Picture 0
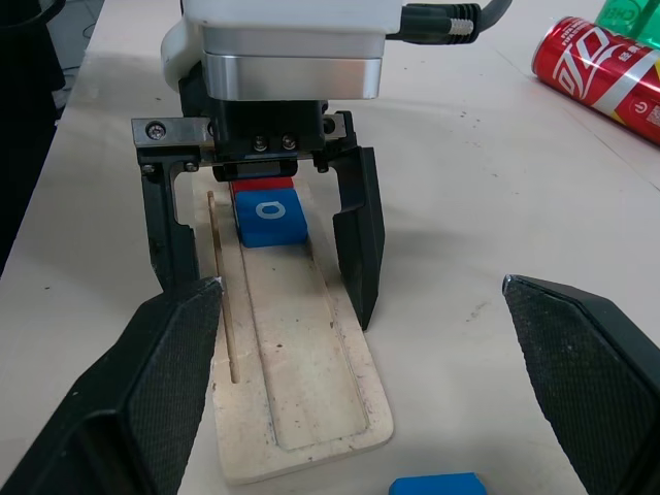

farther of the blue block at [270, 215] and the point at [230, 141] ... The blue block at [270, 215]
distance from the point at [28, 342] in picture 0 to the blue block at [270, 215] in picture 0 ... 11 centimetres
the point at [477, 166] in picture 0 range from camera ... 26 centimetres
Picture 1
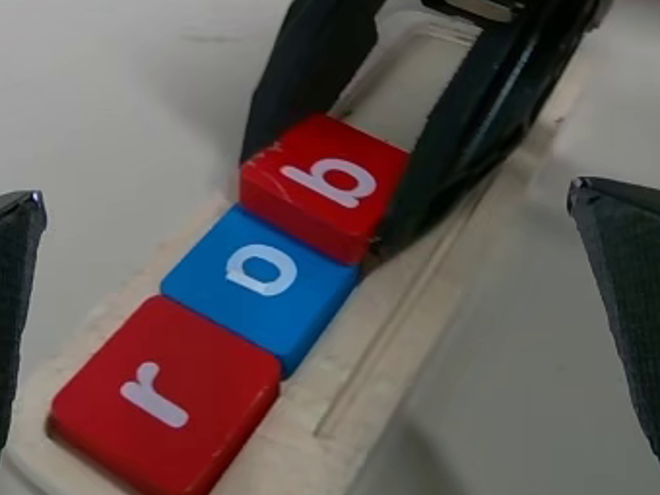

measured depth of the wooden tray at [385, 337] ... 15 centimetres
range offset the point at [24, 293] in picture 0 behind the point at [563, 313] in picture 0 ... 9 centimetres
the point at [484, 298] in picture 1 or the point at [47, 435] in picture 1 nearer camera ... The point at [47, 435] in picture 1
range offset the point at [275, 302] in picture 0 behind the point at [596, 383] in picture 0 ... 10 centimetres
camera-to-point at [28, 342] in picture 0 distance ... 15 centimetres
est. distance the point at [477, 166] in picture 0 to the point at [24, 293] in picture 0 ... 25 centimetres
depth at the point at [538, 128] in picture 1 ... 20 centimetres
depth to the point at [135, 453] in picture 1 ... 13 centimetres
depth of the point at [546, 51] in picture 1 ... 17 centimetres
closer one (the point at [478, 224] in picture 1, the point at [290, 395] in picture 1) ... The point at [290, 395] in picture 1
